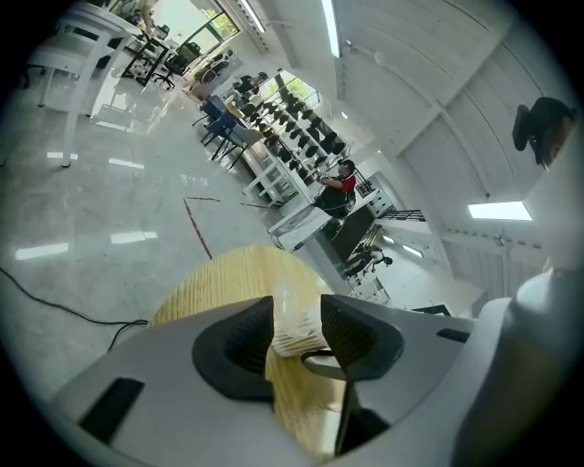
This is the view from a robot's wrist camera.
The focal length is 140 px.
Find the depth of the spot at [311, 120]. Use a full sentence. In this image, the depth of the spot at [311, 120] is roughly 2.23 m.
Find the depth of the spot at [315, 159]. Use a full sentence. In this image, the depth of the spot at [315, 159] is roughly 2.37 m.
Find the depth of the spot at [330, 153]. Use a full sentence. In this image, the depth of the spot at [330, 153] is roughly 2.29 m.
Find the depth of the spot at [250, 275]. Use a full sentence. In this image, the depth of the spot at [250, 275] is roughly 0.19 m.
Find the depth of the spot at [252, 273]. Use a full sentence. In this image, the depth of the spot at [252, 273] is roughly 0.20 m.
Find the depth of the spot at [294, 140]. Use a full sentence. In this image, the depth of the spot at [294, 140] is roughly 2.39 m.
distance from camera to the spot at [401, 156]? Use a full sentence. The camera sees the spot at [401, 156] at a depth of 2.28 m.
